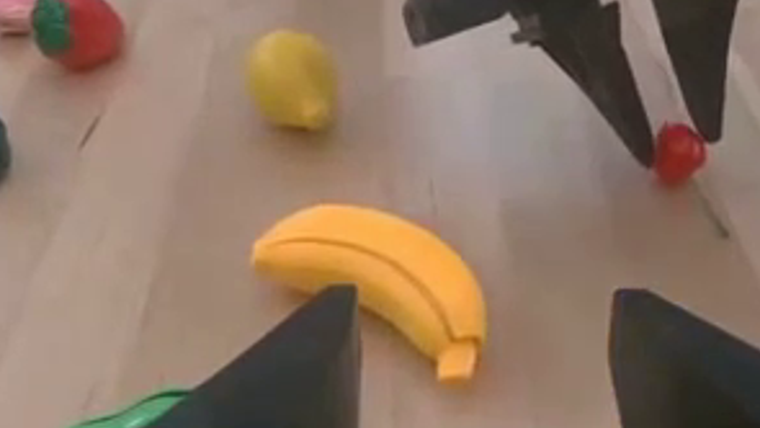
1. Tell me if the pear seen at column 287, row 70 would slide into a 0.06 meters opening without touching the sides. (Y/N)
Y
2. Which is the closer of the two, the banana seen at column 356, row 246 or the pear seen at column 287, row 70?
the banana
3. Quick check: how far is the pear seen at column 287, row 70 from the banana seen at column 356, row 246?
about 11.9 centimeters
